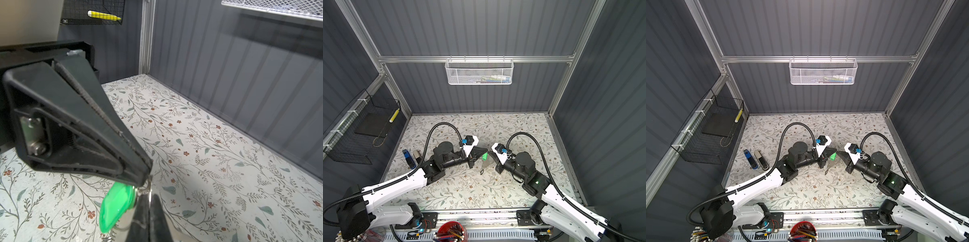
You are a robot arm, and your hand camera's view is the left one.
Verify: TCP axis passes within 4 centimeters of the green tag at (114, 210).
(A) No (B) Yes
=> (B) Yes
